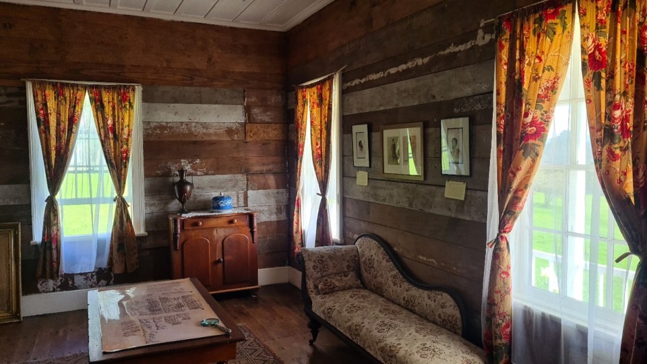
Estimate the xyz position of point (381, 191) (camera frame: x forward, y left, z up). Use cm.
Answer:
(382, -45, -7)

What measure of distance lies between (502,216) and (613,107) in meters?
0.77

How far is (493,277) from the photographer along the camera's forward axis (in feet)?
8.59

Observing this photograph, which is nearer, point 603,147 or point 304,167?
point 603,147

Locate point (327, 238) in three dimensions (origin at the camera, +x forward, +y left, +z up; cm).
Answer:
(444, -4, -51)

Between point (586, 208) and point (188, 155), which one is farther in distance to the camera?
point (188, 155)

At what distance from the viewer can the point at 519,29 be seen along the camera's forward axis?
2488 mm

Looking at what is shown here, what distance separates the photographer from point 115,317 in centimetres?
283

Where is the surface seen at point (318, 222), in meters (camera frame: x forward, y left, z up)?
(4.53, 0.05, -0.38)

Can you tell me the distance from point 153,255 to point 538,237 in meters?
3.79

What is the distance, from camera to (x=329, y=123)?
14.4 feet

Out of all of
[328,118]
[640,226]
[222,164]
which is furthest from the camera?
[222,164]

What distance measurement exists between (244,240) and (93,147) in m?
1.70

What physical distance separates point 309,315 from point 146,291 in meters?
1.20

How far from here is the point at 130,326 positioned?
106 inches

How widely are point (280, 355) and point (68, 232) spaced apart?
2470 mm

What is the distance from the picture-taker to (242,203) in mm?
5383

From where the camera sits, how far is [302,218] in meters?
5.13

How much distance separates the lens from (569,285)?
93.8 inches

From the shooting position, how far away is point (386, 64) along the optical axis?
3686 mm

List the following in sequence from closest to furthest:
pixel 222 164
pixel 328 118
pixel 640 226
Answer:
pixel 640 226, pixel 328 118, pixel 222 164

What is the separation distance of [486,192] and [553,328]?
80cm

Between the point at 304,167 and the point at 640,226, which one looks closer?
the point at 640,226
